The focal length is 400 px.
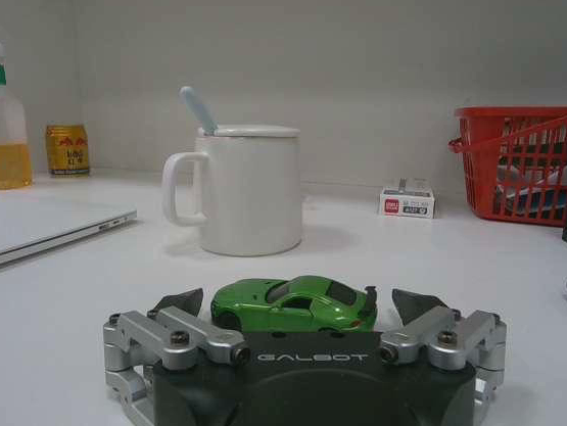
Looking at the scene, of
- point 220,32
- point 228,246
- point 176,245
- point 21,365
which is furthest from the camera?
point 220,32

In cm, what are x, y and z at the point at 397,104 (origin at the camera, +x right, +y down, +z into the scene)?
(16.7, -15.9, 58.3)

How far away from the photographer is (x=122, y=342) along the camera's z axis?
0.150 meters

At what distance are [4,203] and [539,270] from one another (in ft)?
1.706

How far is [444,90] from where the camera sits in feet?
1.827

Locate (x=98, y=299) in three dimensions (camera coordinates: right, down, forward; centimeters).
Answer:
(-10.9, 5.1, 23.5)

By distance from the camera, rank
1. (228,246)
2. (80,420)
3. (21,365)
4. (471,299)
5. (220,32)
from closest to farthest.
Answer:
(80,420)
(21,365)
(471,299)
(228,246)
(220,32)

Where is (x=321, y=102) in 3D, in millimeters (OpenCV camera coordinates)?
(59, -173, 624)

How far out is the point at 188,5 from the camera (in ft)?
2.201

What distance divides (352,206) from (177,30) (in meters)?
0.461

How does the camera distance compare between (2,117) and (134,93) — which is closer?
(2,117)

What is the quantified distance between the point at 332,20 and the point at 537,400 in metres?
0.567

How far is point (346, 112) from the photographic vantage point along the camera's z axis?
61.3 centimetres

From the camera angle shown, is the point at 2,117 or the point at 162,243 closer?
the point at 162,243

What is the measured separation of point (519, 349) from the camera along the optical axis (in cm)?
18.4

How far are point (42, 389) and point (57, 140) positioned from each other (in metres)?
0.594

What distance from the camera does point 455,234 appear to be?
0.373 meters

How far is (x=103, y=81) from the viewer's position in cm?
77.4

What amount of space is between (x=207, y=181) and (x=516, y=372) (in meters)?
0.222

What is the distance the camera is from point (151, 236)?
1.170 ft

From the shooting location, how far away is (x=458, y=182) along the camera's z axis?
1.875 feet

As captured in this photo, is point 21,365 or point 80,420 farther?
point 21,365

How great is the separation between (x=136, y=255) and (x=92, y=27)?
647mm
